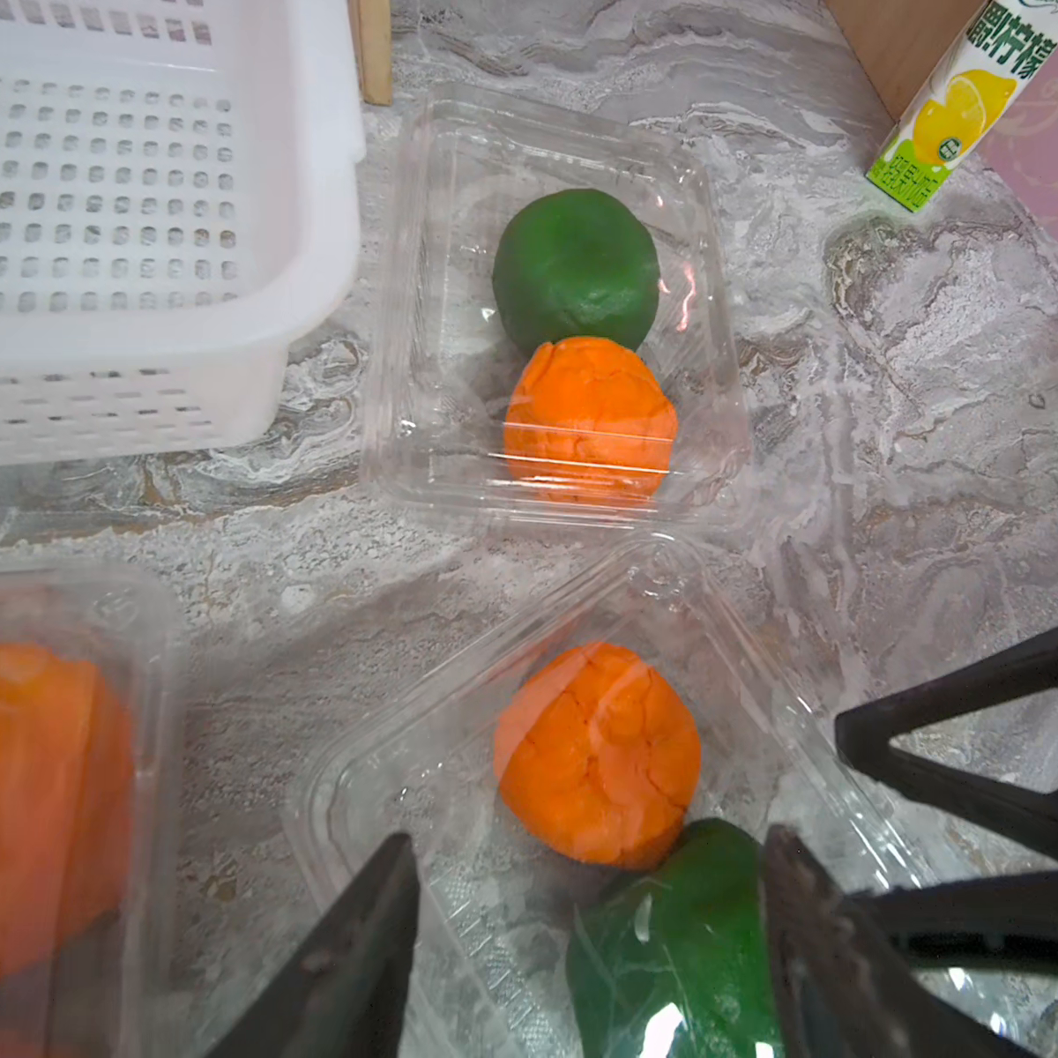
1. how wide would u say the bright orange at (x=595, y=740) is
6.2 centimetres
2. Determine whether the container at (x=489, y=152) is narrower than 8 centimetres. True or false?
false
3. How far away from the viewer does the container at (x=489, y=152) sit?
32.7 centimetres
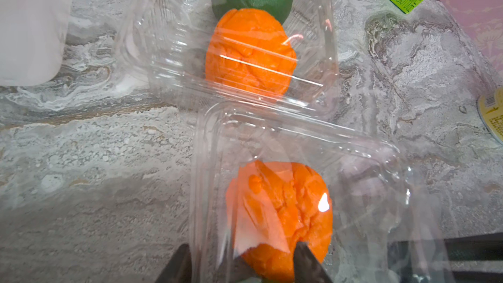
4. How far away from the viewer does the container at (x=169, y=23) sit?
20.4 centimetres
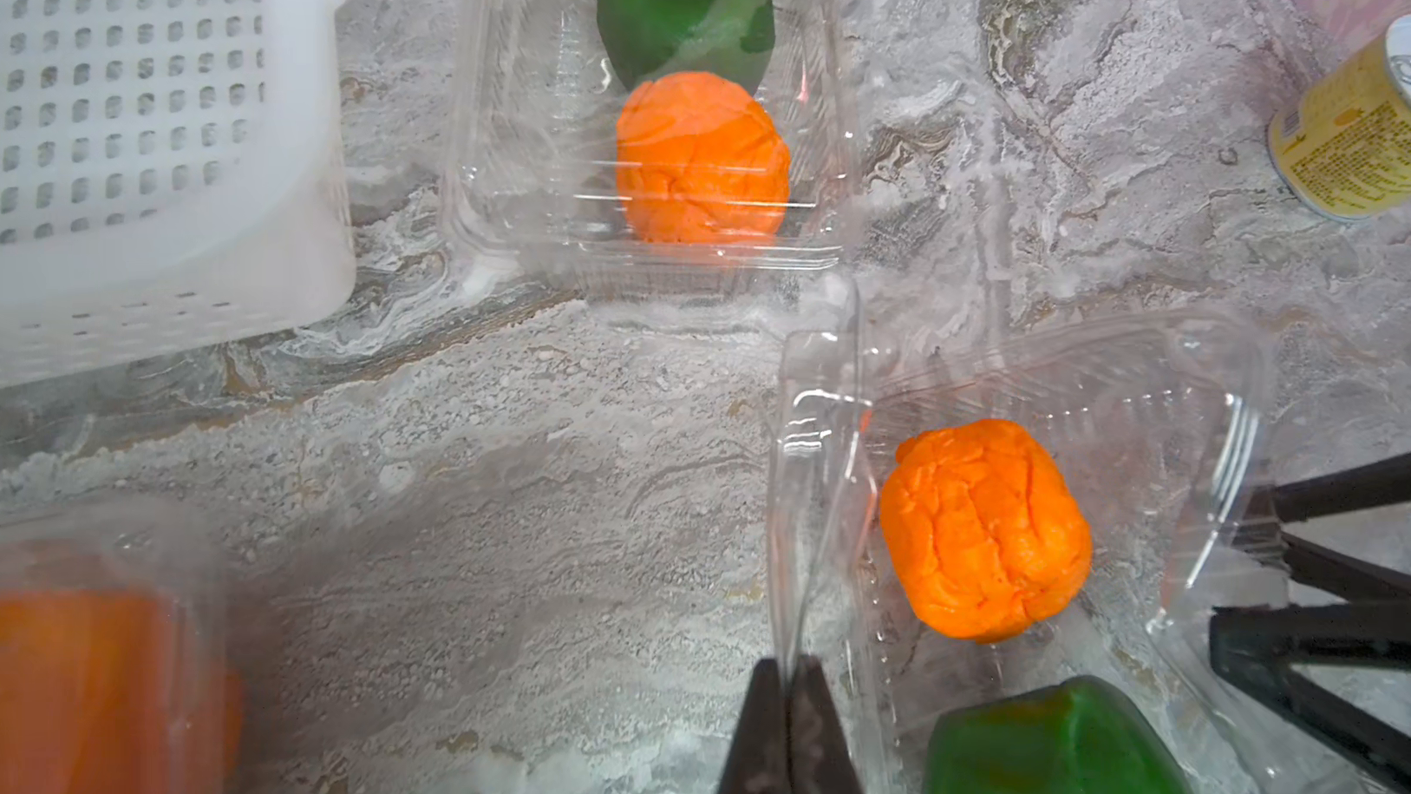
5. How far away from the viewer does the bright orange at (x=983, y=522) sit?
17.8 centimetres
